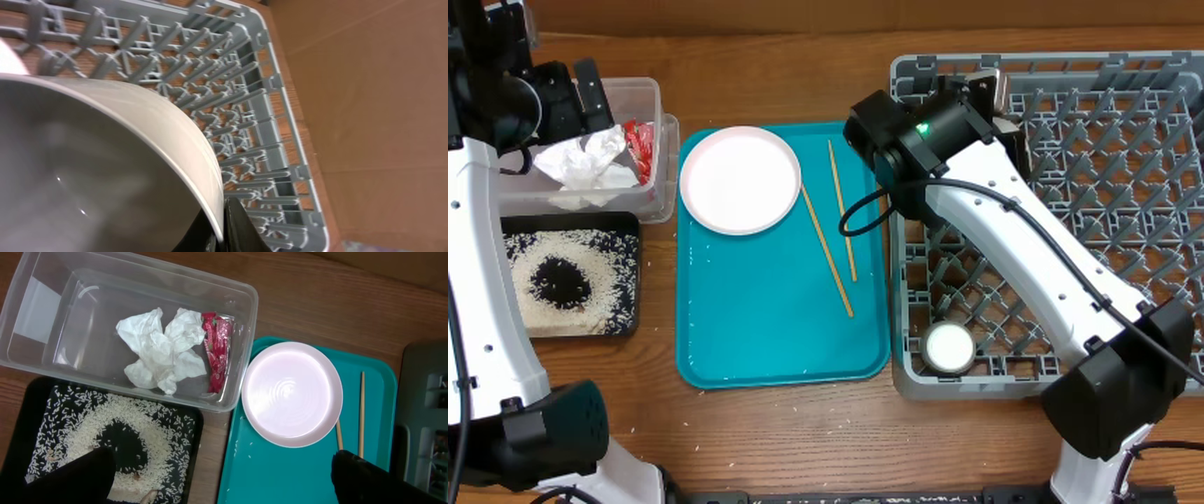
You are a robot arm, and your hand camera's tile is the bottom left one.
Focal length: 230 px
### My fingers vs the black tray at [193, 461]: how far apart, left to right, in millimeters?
54 mm left, roughly.

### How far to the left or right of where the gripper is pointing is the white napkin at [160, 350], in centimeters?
10.1 cm left, approximately.

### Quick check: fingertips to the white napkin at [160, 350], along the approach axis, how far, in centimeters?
It's 27.1 cm.

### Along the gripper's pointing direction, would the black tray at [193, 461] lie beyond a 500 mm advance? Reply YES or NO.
NO

